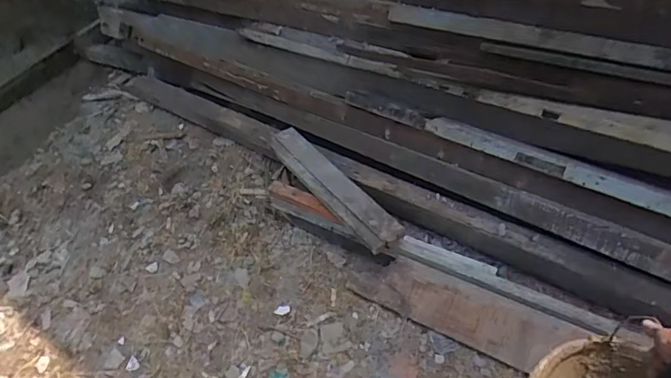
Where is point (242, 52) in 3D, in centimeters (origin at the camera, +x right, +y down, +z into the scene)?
(-44.9, -66.0, 231.6)

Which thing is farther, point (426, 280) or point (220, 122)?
point (220, 122)

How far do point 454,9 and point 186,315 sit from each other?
4.528ft

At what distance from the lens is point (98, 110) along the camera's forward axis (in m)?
2.524

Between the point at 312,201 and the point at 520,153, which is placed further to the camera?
the point at 312,201

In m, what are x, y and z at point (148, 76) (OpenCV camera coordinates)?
(-1.038, -0.622, 2.644)

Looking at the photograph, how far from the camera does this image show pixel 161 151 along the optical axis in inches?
86.70

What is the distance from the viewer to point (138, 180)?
2115 mm

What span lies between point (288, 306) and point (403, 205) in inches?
20.34

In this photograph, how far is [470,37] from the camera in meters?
1.609

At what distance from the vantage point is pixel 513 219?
1.462 meters

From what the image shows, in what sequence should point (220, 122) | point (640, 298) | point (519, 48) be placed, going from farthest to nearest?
point (220, 122)
point (519, 48)
point (640, 298)

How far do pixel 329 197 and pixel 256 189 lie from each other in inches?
16.35

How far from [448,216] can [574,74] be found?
0.564 m

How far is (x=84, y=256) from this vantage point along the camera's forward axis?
187.3cm

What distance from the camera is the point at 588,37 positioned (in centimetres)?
138.2

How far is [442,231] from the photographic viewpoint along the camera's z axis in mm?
1589

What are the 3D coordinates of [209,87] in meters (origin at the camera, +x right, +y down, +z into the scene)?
(-0.590, -0.476, 2.231)

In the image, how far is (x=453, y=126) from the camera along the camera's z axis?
1538 millimetres

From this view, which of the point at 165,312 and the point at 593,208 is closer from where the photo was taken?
the point at 593,208

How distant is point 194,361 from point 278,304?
31.3 centimetres

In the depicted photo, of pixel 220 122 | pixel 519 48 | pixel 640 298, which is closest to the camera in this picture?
pixel 640 298

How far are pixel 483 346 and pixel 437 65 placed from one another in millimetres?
902
